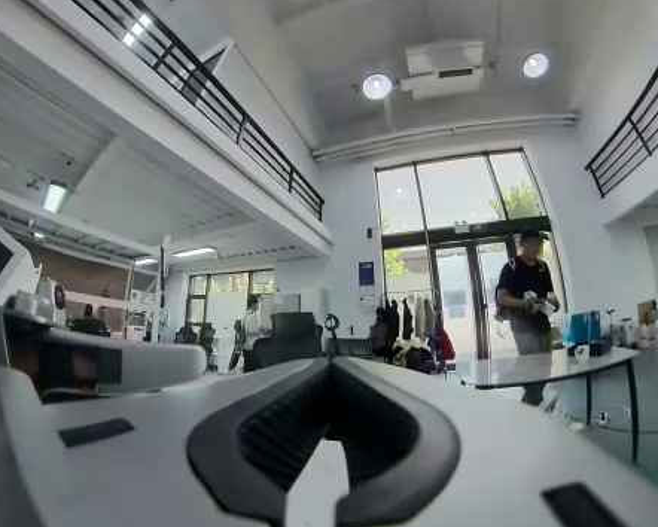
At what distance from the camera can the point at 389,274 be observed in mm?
4307

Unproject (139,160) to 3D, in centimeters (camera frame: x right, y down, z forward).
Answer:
(-201.0, -107.3, 183.6)

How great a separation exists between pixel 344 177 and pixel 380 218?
1313 mm

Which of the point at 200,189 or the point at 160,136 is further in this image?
the point at 200,189

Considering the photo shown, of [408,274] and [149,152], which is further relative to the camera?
[408,274]

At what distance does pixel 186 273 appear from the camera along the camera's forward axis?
6.162 m

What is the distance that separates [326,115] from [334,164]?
47.02 inches

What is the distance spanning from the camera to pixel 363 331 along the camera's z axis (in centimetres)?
402.0

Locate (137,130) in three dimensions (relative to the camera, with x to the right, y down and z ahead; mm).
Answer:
(-1448, -989, 1241)

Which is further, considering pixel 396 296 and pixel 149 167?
pixel 396 296

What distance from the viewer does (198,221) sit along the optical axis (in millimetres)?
3367

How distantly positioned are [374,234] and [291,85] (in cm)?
343.6

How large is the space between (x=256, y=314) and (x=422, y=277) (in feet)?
10.329

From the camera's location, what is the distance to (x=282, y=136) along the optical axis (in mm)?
3834

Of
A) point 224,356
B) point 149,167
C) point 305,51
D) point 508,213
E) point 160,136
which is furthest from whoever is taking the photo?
point 224,356

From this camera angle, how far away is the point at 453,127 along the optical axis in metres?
3.801

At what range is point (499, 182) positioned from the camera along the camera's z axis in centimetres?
389.4

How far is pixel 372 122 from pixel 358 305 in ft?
13.879

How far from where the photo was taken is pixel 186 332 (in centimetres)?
489.4

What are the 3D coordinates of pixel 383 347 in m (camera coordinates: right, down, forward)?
(0.902, 1.409, 3.604)

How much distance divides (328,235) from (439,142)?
319.3 cm

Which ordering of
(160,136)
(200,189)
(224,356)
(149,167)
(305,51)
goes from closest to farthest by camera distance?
(160,136) → (149,167) → (200,189) → (305,51) → (224,356)

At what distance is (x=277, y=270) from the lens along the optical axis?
499.9 centimetres
